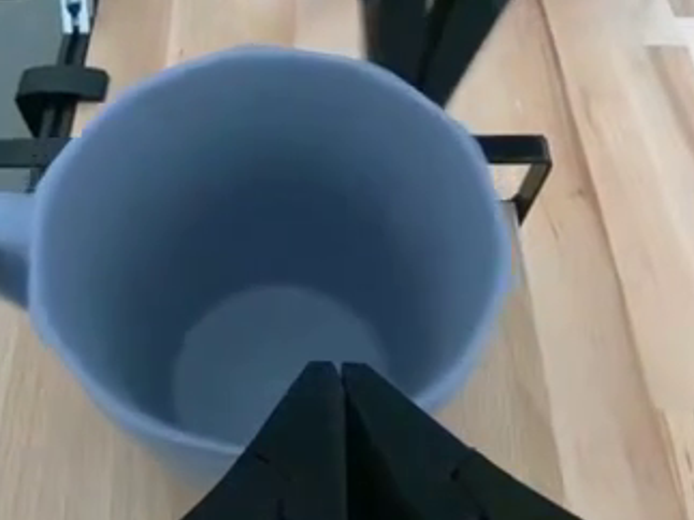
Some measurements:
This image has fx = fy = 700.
Input: Does the spot at pixel (359,166) lie beyond 9 centimetres of the camera? Answer in JSON.
Output: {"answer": true}
Input: Using depth, how far is the spot at pixel (359,166) from the spot at pixel (267,185) in centimeters? Answer in JSON.
Output: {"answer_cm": 2.6}
Input: Please give distance of the spot at pixel (226,486) from the spot at pixel (175,127). In centimeters, please. Answer in JSON.
Output: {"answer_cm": 10.6}
Input: 30 centimetres: is the spot at pixel (267,185) farther than that from the camera? Answer in JSON.
Output: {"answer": false}
Input: Distance of the spot at pixel (377,13) relative to the spot at pixel (430,84) in centimeters? Answer in JSON.
Output: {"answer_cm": 2.0}
Input: Out of the spot at pixel (175,127) and the spot at pixel (226,486), which one is the farther away? Answer in JSON.
Output: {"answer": "spot at pixel (175,127)"}
